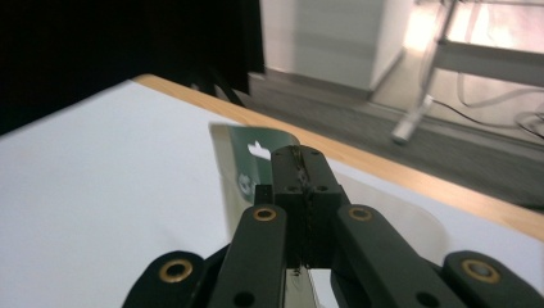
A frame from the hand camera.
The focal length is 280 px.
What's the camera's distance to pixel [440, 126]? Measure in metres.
1.45
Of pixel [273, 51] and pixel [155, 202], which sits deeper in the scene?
pixel [273, 51]
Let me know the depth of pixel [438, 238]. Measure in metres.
0.29
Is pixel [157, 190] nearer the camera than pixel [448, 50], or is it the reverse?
pixel [157, 190]
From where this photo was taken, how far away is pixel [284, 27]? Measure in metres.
1.70
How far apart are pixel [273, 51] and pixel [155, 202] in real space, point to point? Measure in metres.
1.68
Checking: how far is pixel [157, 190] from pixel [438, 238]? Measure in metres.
0.33
